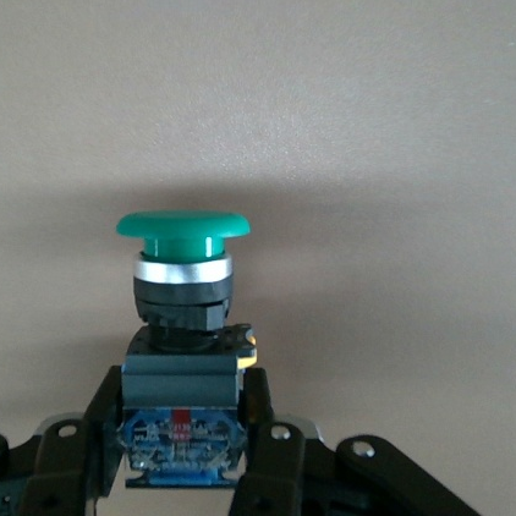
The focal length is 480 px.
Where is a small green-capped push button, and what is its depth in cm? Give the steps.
Position in the image: (177, 235)
Endpoints: (130, 236), (237, 236)
Span in pixels = 237 − 130 = 107 px
True span ≈ 3.2 cm
Depth = focal length × true span ÷ span in pixels = 480 × 3.2 ÷ 107 = 14.4 cm
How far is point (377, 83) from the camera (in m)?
0.20
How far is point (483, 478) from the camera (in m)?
0.21
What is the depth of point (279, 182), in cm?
20.1
